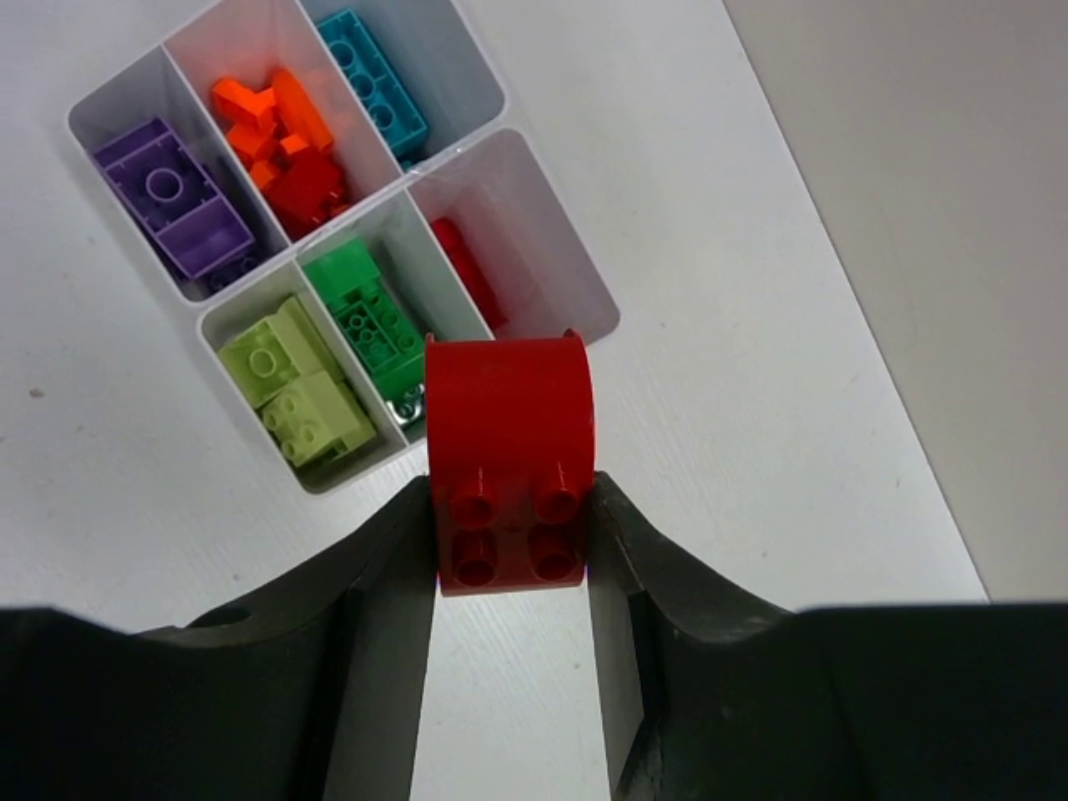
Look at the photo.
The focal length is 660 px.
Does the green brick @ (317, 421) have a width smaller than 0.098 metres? yes
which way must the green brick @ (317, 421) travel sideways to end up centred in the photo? right
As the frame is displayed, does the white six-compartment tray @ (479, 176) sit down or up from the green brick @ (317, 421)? up
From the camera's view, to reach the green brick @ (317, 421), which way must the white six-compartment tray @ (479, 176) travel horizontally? left
